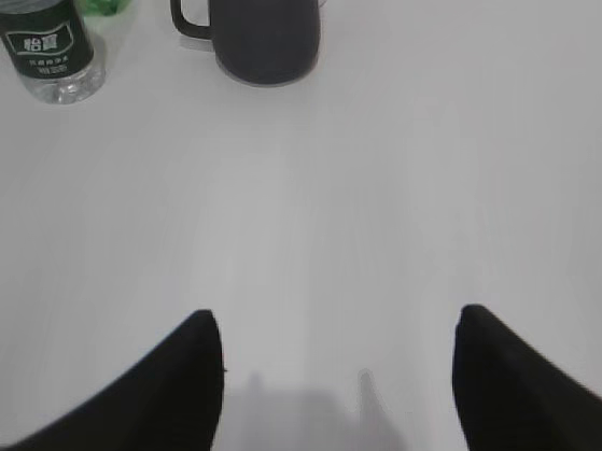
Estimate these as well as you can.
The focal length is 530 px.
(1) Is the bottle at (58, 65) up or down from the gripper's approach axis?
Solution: Up.
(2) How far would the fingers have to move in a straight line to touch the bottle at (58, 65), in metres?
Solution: Around 0.358 metres.
